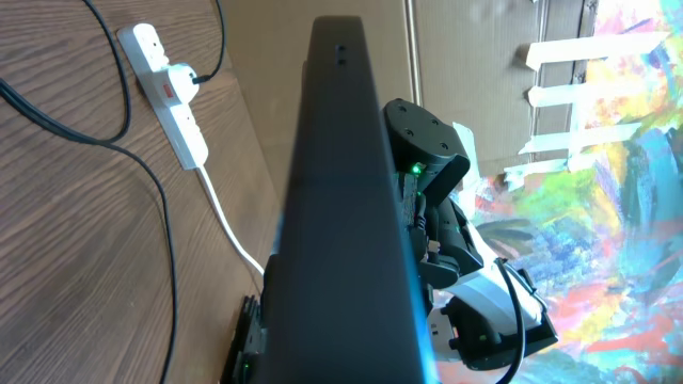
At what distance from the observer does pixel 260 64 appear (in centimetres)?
86.0

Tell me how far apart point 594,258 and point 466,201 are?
58.0 cm

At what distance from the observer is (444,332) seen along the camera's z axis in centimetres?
46.4

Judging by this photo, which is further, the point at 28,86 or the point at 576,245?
the point at 576,245

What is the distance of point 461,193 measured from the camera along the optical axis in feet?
3.488

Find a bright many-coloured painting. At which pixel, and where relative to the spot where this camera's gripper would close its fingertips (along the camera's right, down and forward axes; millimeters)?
(630,170), offset (876, -103, 947)

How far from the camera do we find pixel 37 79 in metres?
0.316

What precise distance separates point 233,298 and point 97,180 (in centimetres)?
33.9

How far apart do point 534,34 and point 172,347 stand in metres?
0.969

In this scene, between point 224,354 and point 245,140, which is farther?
point 245,140

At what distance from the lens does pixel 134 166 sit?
0.429 metres

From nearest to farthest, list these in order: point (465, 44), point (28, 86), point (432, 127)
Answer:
point (432, 127), point (28, 86), point (465, 44)

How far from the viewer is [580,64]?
34.19 inches

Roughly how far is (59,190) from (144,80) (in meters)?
0.209

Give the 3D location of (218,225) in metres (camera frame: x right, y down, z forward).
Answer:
(-0.223, 0.059, 0.623)

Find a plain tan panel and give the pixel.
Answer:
(469, 64)

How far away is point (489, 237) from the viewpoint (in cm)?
116.1

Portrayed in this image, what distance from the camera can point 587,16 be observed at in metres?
0.808

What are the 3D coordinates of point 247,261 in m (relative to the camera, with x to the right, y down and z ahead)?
(-0.198, 0.143, 0.719)
